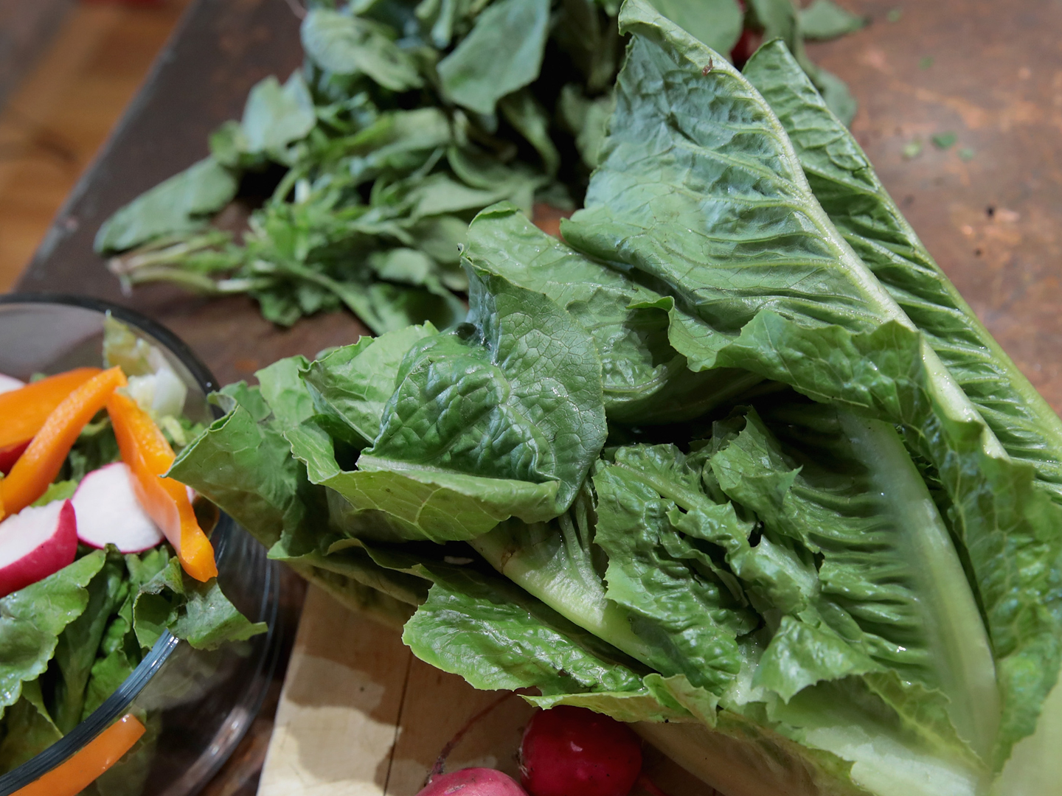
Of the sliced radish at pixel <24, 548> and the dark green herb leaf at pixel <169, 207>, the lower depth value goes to the sliced radish.
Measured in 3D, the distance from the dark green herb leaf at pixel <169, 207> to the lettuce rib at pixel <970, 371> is 33 cm.
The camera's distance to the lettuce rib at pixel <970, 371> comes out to 24 cm.
